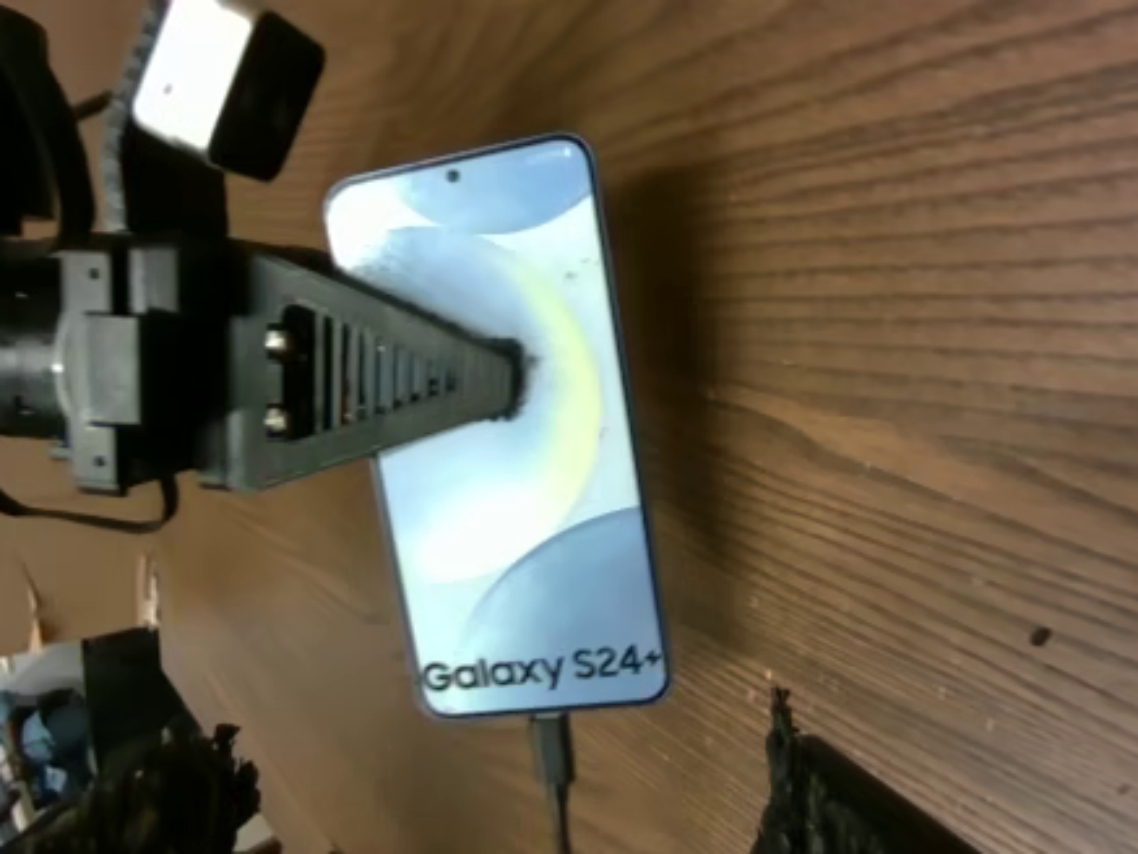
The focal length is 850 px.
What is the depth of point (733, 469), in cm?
25.9
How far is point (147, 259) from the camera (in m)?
0.20
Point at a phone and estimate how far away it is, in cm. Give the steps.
Pixel: (467, 233)
Endpoints: (455, 158), (538, 709)
Size in the image = √((538 - 455)² + (709 - 158)²) = 557 px
True size ≈ 15.5 cm
Depth = focal length · true size / size in the image = 850 · 15.5 / 557 = 23.7 cm
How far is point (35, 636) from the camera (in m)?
0.79
